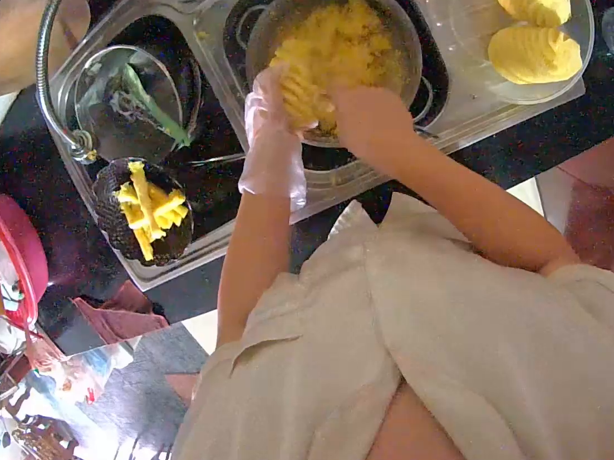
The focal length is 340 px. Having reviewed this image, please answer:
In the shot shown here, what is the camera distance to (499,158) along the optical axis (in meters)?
0.434

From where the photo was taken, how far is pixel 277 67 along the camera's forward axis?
389 millimetres

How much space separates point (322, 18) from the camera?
468 mm

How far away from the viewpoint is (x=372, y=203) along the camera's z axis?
48.4cm

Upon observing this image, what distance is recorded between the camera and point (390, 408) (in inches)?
7.71

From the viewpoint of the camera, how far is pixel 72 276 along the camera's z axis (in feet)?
2.216

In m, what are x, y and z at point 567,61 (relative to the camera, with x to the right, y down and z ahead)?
(0.268, -0.172, 0.247)

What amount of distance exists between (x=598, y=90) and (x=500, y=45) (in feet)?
0.707

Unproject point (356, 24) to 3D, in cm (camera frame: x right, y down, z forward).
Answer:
(7.3, -32.7, 47.2)

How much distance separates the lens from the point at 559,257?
296 mm

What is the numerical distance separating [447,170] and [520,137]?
193 mm

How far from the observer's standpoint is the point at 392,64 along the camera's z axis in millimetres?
503

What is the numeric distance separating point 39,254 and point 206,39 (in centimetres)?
69.0

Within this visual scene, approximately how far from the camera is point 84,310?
718 millimetres

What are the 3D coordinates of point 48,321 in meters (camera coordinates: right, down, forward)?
(-0.766, 0.282, 0.771)
